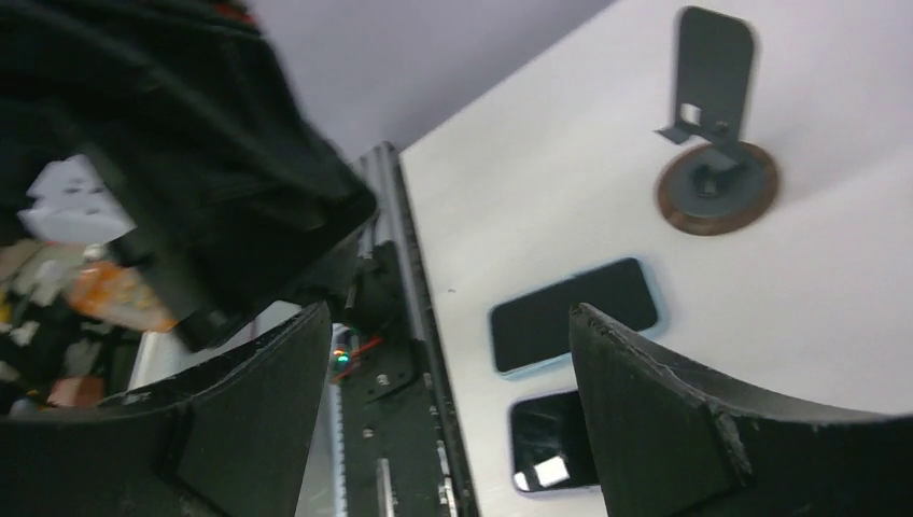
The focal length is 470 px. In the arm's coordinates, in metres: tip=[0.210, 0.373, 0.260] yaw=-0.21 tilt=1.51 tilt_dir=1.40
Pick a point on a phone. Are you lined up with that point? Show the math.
Phone: pixel (531, 320)
Spot straight below the gripper: (636, 460)
Gap right in the picture ≈ -0.063 m
Gap up in the picture ≈ 0.123 m
Picture right, in the arm's axes = (cos(yaw), sin(yaw)) = (cos(-0.21), sin(-0.21)) = (0.978, -0.208)
Picture up, in the arm's axes = (-sin(yaw), cos(yaw)) = (0.208, 0.978)
Move = gap right × picture right + gap up × picture up = -0.063 × (0.978, -0.208) + 0.123 × (0.208, 0.978) = (-0.036, 0.133) m
New position = tip + move = (0.210, 0.373) + (-0.036, 0.133) = (0.174, 0.506) m
Length of the move = √((-0.036)² + 0.133²) = 0.138 m
Lined up (within 0.02 m)? 0.138 ≥ 0.02, so no
